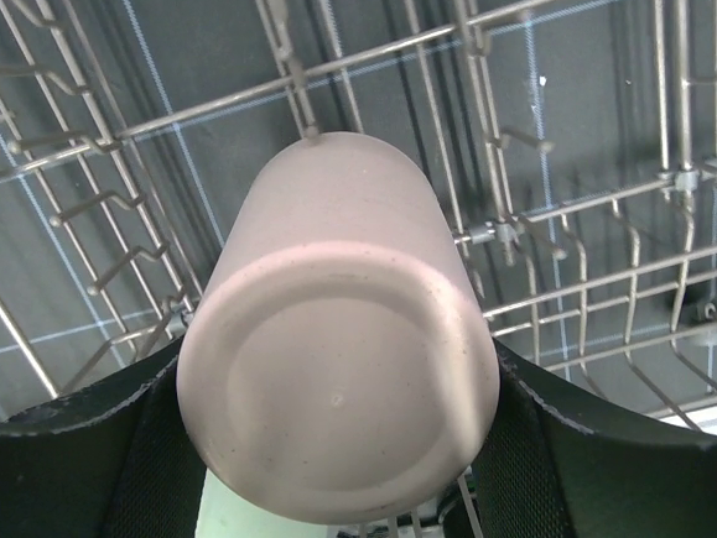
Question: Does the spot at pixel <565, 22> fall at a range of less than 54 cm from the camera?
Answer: yes

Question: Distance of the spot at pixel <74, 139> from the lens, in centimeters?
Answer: I'd say 27.5 cm.

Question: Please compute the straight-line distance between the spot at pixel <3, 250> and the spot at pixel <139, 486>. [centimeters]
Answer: About 29.9 cm, straight-line.

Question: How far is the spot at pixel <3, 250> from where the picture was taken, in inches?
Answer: Roughly 12.2 in from the viewpoint.

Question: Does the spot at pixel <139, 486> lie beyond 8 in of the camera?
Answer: no

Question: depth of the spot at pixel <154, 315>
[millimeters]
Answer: Looks like 331 mm.

